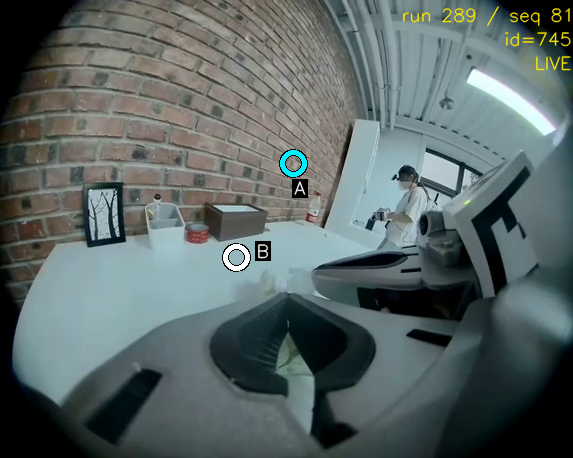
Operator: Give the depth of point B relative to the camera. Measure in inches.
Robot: About 13.6 in
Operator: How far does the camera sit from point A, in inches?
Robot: About 28.7 in
